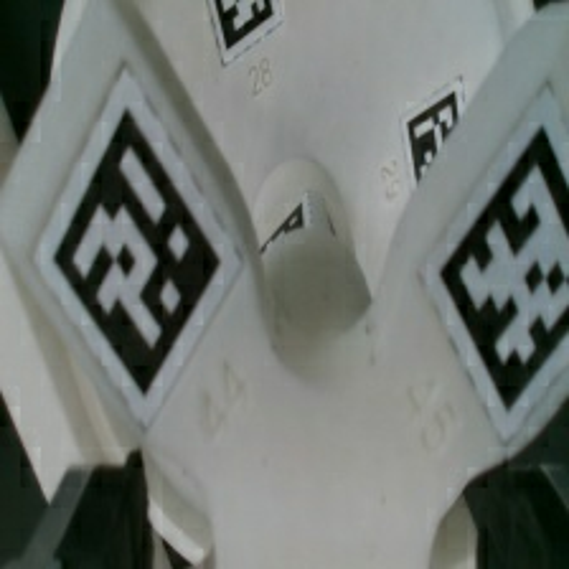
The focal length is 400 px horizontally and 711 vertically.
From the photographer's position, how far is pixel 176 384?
0.068 metres

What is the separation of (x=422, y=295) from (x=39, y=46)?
0.532ft

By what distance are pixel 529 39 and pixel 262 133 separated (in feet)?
0.386

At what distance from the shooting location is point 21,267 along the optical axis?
65 mm

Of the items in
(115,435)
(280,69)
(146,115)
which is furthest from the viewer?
(115,435)

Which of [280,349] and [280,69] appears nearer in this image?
[280,349]

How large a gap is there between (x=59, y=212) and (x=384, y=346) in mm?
54

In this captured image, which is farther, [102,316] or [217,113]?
[217,113]

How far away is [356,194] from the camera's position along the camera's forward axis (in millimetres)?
173

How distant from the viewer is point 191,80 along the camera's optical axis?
0.162 m

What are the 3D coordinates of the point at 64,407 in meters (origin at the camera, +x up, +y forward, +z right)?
(-0.030, 0.169, -0.094)

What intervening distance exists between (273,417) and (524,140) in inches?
1.84

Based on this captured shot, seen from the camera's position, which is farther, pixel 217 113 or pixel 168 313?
pixel 217 113

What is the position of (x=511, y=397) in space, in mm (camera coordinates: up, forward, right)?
(-11, 69, 38)

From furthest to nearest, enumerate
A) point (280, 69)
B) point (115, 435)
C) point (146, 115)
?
point (115, 435) > point (280, 69) > point (146, 115)

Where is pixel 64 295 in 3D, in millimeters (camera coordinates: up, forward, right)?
(-1, 66, -36)

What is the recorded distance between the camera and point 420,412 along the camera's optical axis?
0.069m

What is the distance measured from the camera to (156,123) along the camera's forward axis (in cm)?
6.1

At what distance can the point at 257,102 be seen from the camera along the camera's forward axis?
0.540 ft

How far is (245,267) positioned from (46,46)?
14.0cm

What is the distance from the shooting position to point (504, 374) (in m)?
0.068

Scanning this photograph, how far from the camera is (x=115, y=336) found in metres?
0.067

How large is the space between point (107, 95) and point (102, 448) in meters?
0.148
